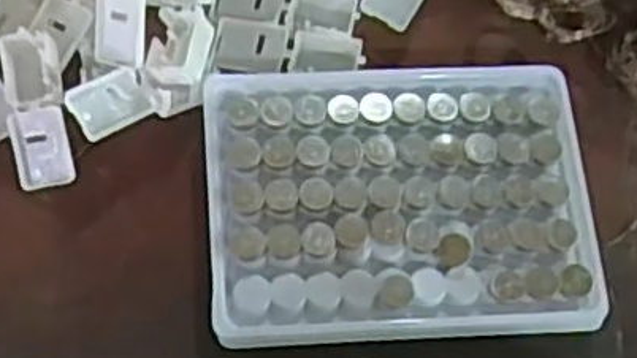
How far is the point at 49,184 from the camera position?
33.5 cm

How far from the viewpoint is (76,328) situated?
1.058 feet

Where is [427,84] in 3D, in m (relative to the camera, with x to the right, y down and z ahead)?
(0.039, -0.034, 0.354)

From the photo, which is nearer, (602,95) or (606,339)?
(606,339)

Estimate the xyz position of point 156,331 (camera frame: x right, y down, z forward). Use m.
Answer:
(-0.055, 0.052, 0.326)

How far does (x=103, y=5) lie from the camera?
33.9 cm

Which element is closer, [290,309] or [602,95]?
[290,309]

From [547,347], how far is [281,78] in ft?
0.434

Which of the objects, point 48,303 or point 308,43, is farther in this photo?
point 308,43

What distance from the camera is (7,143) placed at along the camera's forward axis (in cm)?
33.9

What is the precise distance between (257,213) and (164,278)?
4.0 cm

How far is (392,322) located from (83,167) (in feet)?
0.396

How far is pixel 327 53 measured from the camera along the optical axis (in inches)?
14.28

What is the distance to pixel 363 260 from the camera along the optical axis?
32.6cm

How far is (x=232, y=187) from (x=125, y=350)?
66 millimetres

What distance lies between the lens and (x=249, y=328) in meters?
0.317

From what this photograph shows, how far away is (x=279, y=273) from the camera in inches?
12.66

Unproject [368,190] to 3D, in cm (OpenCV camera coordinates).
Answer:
(1.7, 0.4, 33.2)

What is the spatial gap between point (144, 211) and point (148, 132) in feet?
0.097

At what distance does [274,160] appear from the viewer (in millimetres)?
332

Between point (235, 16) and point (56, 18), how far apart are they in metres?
0.067
